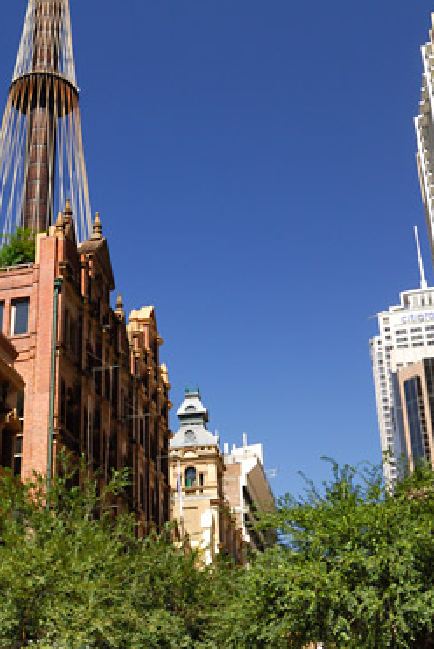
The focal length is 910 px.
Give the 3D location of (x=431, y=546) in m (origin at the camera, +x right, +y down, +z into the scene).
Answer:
(3.54, 3.67, 15.05)

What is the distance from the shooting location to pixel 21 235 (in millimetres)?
49396

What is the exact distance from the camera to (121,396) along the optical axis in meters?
51.8

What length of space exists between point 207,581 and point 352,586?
1246 centimetres

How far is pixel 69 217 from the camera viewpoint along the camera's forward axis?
46653 millimetres

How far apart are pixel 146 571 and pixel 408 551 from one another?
31.2 feet

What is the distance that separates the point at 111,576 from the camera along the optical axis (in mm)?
19605

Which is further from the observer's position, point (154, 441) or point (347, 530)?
point (154, 441)

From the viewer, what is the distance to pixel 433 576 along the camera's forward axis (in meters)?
15.1

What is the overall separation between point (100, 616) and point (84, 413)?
27424mm

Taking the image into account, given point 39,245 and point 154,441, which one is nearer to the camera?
point 39,245

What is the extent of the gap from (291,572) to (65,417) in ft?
89.5

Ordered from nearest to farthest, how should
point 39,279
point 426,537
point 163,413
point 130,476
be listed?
point 426,537, point 39,279, point 130,476, point 163,413

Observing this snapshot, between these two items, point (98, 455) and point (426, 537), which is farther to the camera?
point (98, 455)

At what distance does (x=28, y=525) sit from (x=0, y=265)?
2724cm

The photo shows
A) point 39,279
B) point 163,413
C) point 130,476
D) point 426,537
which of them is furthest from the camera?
point 163,413

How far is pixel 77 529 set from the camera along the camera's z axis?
20.2 meters

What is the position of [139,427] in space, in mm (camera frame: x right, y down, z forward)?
(-4686, 6214, 54640)

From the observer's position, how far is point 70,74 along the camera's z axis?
77023mm

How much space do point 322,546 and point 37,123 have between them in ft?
210

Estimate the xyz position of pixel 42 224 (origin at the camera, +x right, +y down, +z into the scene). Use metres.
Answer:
(-12.96, -7.39, 67.97)

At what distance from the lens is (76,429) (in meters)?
42.7

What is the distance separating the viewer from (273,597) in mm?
16116
